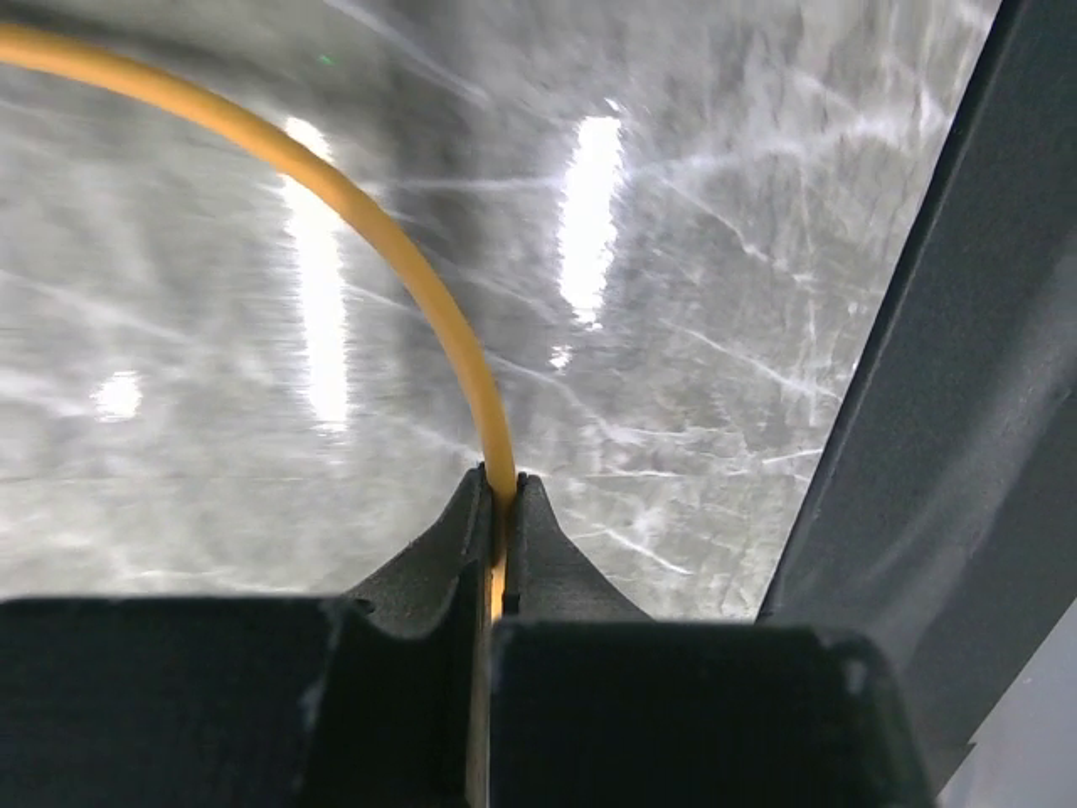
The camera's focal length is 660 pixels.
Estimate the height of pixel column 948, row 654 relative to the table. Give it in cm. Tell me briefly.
Its height is 0.0cm.
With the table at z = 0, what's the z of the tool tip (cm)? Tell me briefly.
I'd estimate 2.7cm.
